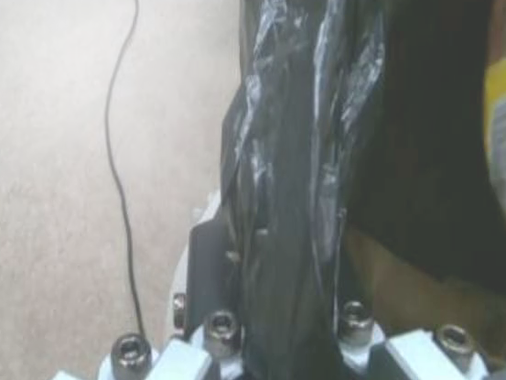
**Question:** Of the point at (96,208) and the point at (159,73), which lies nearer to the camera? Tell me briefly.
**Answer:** The point at (96,208), I think.

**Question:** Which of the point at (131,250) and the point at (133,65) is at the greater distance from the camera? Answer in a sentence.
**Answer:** The point at (133,65) lies farther out.

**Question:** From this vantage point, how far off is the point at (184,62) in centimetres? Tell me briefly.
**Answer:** About 82.9 cm.

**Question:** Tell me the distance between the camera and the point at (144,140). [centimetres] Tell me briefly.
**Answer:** 69.8 cm or so.

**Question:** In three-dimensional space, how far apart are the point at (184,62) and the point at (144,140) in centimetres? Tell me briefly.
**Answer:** roughly 18.3 cm

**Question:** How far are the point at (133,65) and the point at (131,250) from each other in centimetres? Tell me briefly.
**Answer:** Around 35.1 cm, point to point.

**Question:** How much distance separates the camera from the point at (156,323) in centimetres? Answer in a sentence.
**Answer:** I'd say 50.8 cm.

